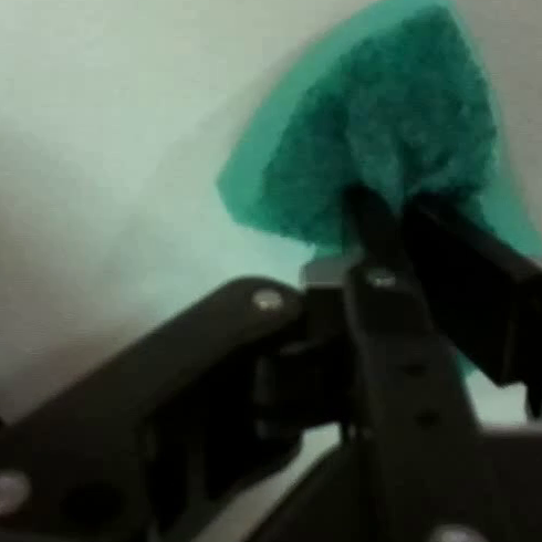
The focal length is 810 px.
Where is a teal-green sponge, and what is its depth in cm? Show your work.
Location: (421, 96)
Edges: (225, 209), (498, 111)
Size in the image = √((498 − 225)² + (209 − 111)²) = 290 px
Physical size ≈ 6.1 cm
Depth = focal length × physical size ÷ size in the image = 810 × 6.1 ÷ 290 = 17.0 cm
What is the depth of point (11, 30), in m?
0.183
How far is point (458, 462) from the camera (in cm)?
8.0
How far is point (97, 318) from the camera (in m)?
0.202
